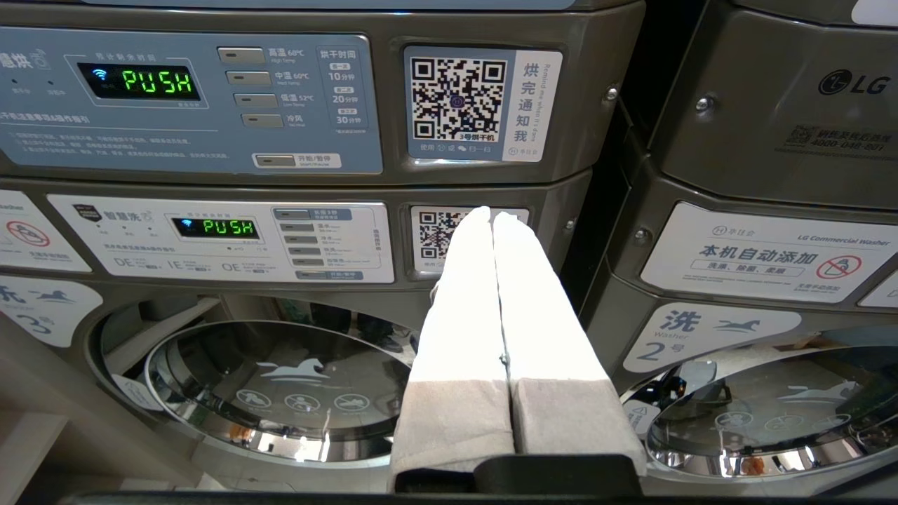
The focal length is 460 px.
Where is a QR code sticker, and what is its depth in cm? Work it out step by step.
Location: (457, 83)
Edges: (412, 97), (502, 101)
Size in the image = √((502 - 412)² + (101 - 97)²) = 90 px
True size ≈ 6.0 cm
Distance = focal length · true size / size in the image = 460 · 6.0 / 90 = 30.7 cm
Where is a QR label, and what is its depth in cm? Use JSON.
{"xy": [435, 219], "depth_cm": 39.3}
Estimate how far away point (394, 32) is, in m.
0.270
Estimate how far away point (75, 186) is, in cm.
36.9
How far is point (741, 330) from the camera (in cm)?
49.1
